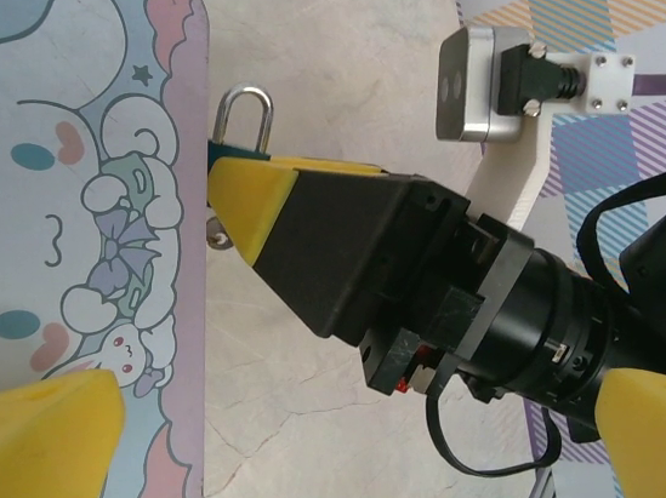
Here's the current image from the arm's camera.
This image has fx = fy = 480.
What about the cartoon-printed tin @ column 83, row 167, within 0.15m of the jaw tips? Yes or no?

yes

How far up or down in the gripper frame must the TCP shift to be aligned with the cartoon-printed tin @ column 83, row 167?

0.036m up

